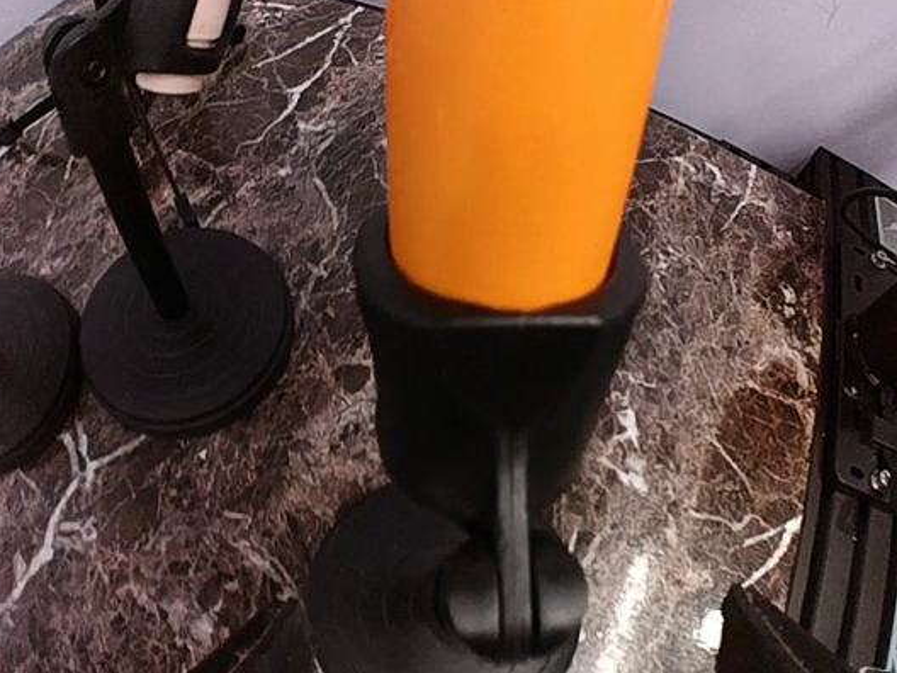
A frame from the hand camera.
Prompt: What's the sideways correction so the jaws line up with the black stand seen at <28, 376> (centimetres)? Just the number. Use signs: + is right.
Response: -22.8

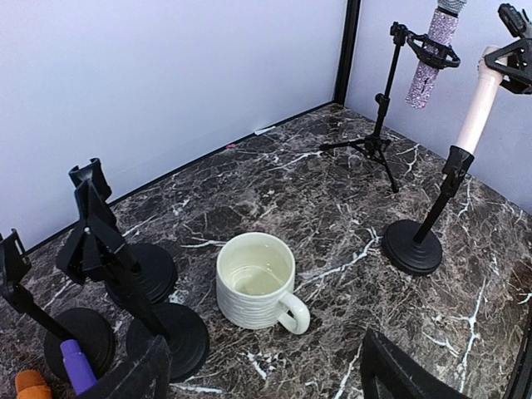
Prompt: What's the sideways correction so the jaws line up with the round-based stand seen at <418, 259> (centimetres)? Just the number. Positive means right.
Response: 24.8

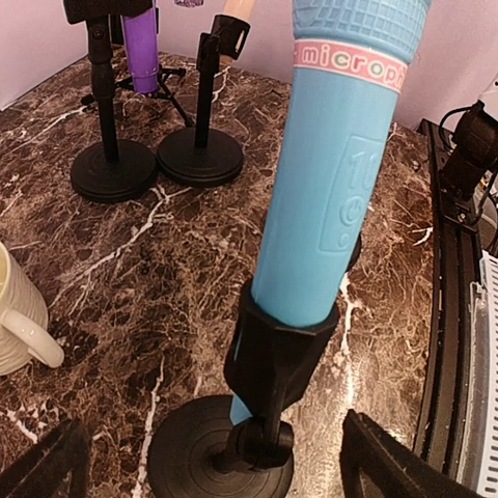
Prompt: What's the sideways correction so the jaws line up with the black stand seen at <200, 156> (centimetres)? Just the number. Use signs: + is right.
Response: -1.2

